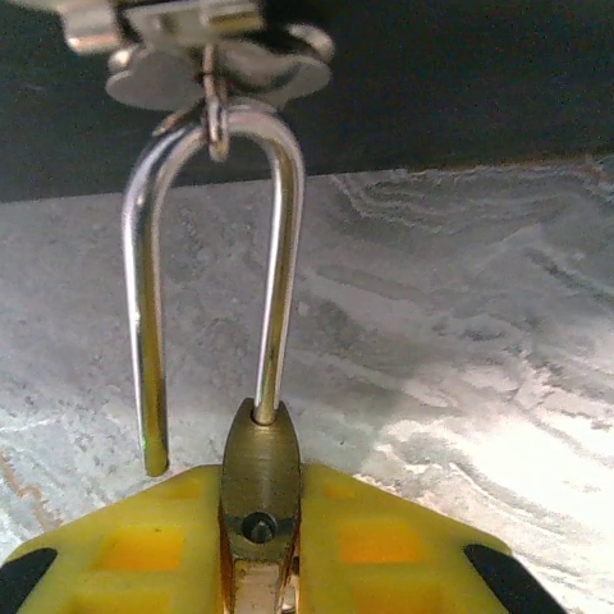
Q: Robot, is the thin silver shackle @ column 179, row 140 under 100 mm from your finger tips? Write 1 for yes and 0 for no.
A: 1
